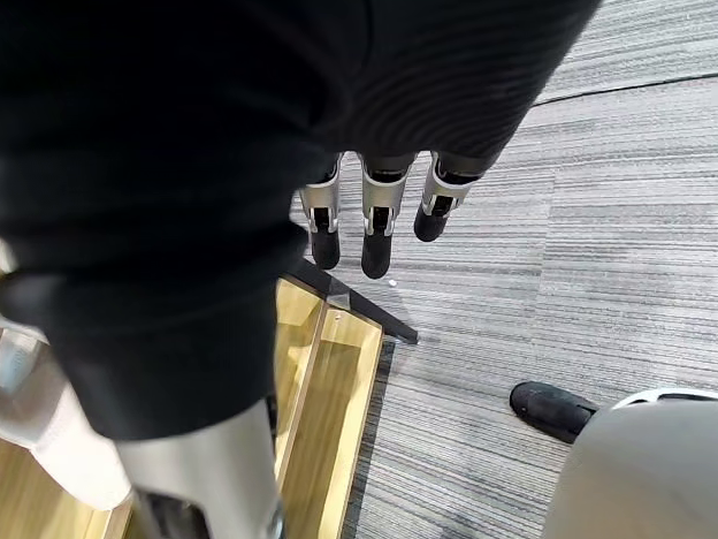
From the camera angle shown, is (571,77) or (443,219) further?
(571,77)

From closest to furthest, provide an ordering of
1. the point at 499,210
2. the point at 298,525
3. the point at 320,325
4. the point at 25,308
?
the point at 25,308, the point at 320,325, the point at 298,525, the point at 499,210

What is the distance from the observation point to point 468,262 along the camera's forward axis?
2.085ft

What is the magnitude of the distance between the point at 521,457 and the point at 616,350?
0.670ft

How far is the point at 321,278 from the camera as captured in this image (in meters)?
0.397

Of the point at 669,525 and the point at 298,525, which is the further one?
the point at 298,525

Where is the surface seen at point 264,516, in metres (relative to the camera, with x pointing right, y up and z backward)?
(-0.017, -0.043, -0.059)

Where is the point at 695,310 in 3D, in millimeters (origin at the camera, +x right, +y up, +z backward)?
(453, -55, -470)

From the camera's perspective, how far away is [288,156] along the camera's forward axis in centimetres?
5.2

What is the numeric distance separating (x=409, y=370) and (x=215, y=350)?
61.0 centimetres

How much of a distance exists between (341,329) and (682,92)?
66.6 centimetres

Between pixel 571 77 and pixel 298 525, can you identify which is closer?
pixel 298 525

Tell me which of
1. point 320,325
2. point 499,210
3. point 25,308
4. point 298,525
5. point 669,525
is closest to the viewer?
point 25,308

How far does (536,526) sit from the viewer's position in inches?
18.43

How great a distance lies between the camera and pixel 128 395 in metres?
0.046

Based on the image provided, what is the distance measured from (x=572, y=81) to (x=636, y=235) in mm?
320

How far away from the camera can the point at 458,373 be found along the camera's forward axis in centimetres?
58.2

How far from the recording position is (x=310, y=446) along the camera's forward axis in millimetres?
552

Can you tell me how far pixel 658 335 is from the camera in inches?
18.85

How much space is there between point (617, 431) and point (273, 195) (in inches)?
8.15

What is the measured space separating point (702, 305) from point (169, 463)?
644 millimetres

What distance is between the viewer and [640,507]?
0.452 ft

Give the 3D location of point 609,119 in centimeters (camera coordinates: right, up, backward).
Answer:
(42.1, 25.2, -60.2)
